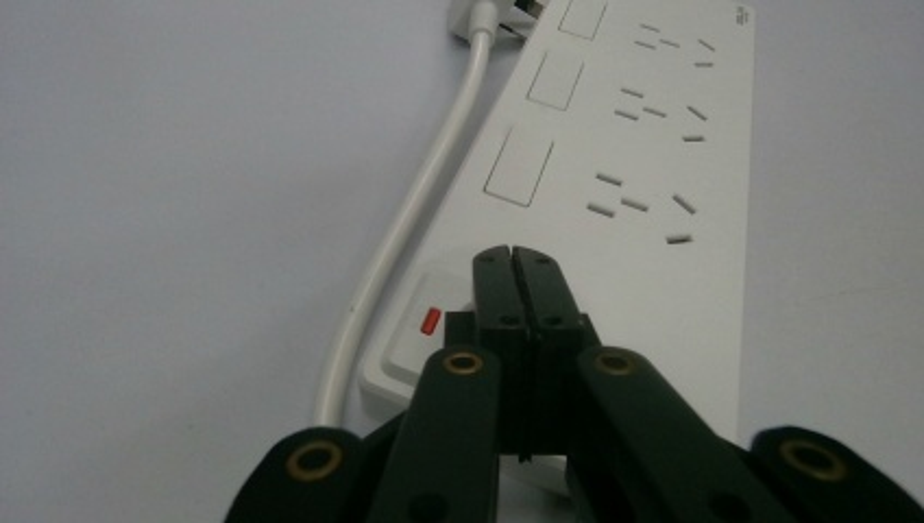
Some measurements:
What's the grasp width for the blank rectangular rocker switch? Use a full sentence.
The blank rectangular rocker switch measures 1.4 cm across.

